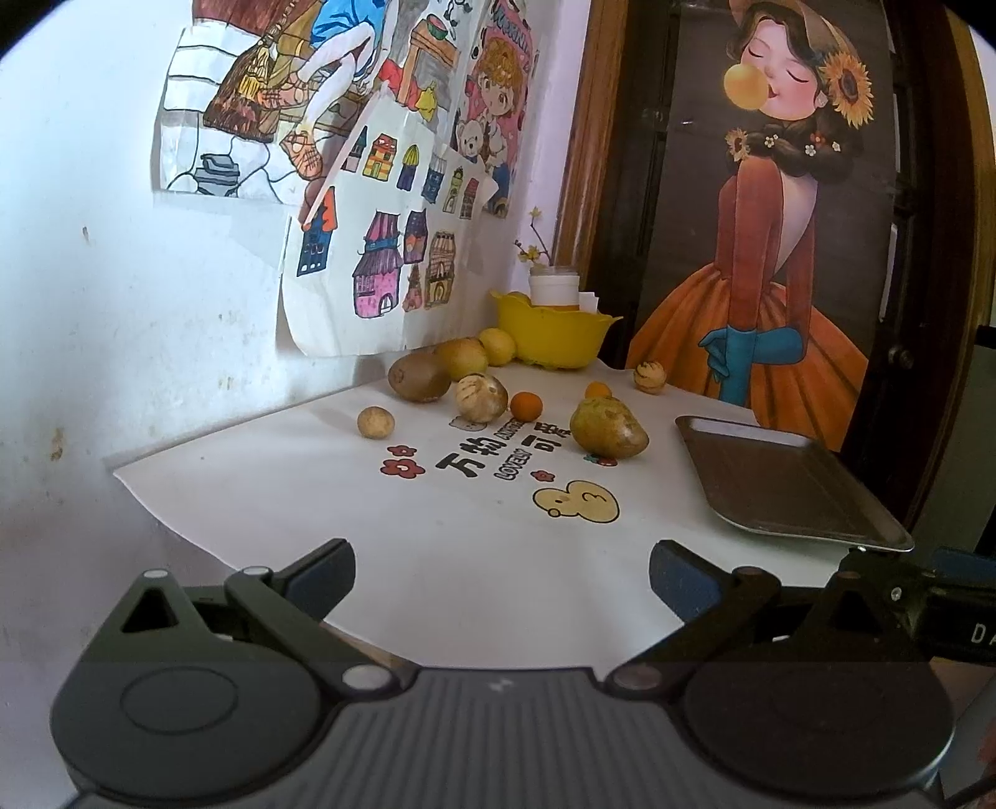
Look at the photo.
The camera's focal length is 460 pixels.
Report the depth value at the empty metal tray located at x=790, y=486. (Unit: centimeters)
40.3 cm
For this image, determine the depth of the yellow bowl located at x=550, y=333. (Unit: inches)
26.6 in
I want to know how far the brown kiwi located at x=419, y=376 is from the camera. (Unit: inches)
17.5 in
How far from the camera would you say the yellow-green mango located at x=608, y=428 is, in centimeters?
38.6 cm
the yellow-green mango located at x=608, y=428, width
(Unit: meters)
0.067 m
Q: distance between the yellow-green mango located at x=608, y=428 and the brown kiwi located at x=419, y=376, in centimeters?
18.7 cm
